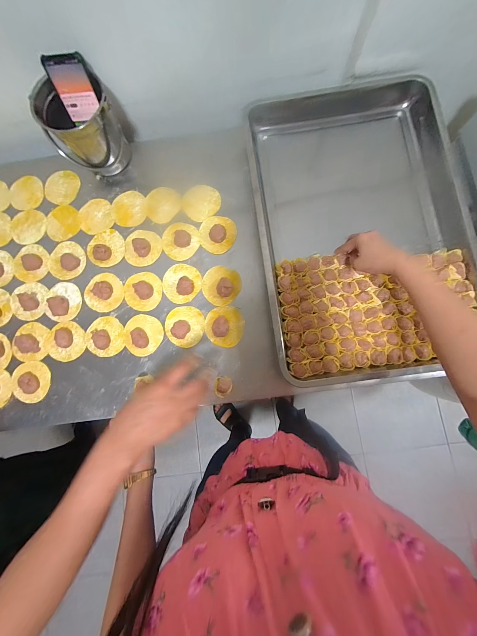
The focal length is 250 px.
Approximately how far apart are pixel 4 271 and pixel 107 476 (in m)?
0.522

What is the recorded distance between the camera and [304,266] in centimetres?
48.0

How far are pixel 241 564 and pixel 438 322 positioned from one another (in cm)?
33.4

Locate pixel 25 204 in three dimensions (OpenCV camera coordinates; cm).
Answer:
(-48.1, -25.4, 56.0)

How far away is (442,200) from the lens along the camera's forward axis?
19.11 inches

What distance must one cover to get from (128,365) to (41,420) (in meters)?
0.204

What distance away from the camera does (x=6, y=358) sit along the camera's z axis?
0.515m

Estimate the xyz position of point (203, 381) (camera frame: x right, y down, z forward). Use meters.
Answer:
(-0.052, 0.096, 0.371)

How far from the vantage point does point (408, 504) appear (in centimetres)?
110.6

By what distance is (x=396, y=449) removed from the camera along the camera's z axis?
1.164m

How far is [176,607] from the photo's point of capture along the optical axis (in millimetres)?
168

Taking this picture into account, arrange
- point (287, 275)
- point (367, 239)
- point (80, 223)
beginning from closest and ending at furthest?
point (367, 239)
point (287, 275)
point (80, 223)

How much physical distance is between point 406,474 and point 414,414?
0.914ft

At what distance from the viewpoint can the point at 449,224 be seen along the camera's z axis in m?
0.482

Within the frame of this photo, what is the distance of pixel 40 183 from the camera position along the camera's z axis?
56.5 centimetres

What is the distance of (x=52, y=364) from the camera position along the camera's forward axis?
1.675ft

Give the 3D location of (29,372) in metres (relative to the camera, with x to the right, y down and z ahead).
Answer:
(-0.425, 0.112, 0.505)

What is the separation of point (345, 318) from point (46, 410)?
618mm

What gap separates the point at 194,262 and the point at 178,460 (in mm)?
1052

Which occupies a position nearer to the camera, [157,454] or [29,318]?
[29,318]

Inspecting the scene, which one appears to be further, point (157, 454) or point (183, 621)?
point (157, 454)

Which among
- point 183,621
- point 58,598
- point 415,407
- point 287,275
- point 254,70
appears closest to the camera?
point 183,621

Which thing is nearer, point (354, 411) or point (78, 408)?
point (78, 408)
